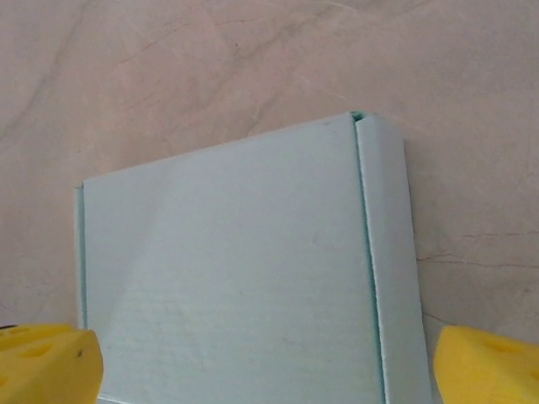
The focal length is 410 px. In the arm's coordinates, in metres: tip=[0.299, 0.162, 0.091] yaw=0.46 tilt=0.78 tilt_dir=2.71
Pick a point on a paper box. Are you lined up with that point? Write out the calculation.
Paper box: pixel (245, 288)
Spot straight below the gripper: (328, 323)
Gap right in the picture: about -0.031 m
Gap up in the picture: about 0.009 m
Picture right, in the arm's axes = (cos(yaw), sin(yaw)) = (cos(0.46), sin(0.46)) = (0.896, 0.444)
Picture up, in the arm's axes = (-sin(yaw), cos(yaw)) = (-0.444, 0.896)
Move = gap right * picture right + gap up * picture up = -0.031 * (0.896, 0.444) + 0.009 * (-0.444, 0.896) = (-0.032, -0.006) m
Goal = tip + move = (0.299, 0.162) + (-0.032, -0.006) = (0.267, 0.156) m
Length of the move = sqrt((-0.032)^2 + (-0.006)^2) = 0.033 m
Lined up (within 0.02 m)? 0.033 >= 0.02, so no
